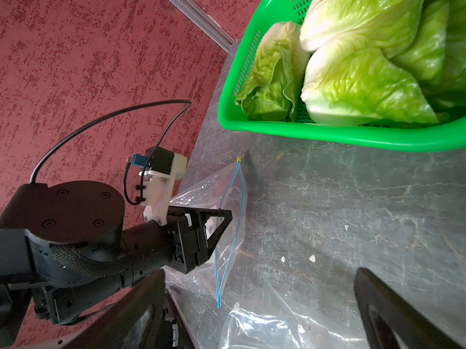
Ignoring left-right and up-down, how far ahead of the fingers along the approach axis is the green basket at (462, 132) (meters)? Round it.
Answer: Still 0.05 m.
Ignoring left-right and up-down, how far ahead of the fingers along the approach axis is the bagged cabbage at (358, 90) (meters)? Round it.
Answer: Still 0.12 m.
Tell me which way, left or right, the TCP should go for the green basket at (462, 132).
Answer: Right!
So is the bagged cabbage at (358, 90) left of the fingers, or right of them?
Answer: Right, no doubt.
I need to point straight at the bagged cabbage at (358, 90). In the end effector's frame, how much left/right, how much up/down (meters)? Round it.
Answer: Move the gripper 0.09 m right and 0.07 m up.
